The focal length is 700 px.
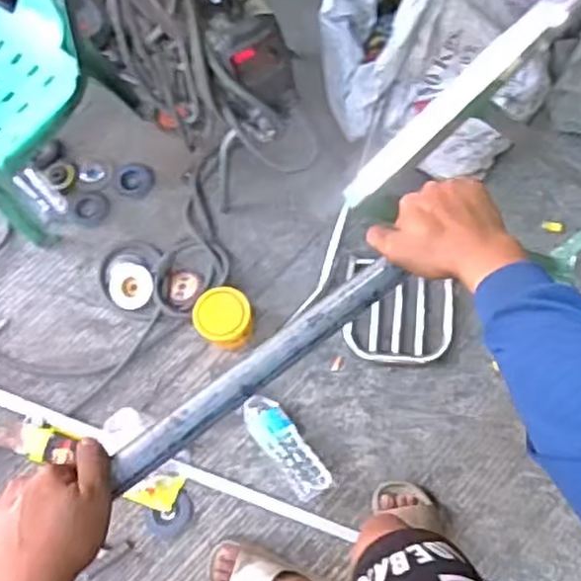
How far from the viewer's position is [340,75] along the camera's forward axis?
5.230ft

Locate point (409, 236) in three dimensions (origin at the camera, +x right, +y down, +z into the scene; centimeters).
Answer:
(10.6, -4.6, 60.2)

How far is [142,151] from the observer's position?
5.788ft

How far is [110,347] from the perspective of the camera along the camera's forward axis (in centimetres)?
159.2

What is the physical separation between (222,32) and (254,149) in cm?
23.6

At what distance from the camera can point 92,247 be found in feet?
5.518

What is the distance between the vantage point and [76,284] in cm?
165.8

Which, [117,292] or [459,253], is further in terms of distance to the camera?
[117,292]

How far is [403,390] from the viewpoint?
1.482 m

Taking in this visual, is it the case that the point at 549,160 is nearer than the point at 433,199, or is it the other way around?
the point at 433,199

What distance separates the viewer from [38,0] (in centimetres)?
151.7

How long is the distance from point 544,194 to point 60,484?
1.372 m

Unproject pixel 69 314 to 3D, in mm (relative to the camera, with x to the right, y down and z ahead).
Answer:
(-490, 61, 1639)

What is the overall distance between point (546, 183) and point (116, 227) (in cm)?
102.3

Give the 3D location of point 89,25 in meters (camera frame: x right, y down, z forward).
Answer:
(-0.467, -0.626, 1.763)

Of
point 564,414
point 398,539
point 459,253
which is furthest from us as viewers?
point 398,539

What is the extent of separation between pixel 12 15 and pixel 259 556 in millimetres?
1247

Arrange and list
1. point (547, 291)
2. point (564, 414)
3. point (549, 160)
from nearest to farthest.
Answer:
point (564, 414), point (547, 291), point (549, 160)

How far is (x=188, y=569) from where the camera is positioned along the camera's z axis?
141.7 centimetres

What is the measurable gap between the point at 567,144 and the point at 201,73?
87.7cm

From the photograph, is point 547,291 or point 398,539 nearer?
point 547,291

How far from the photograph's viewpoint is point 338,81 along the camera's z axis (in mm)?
1601

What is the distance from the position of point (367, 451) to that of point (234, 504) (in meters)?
0.297
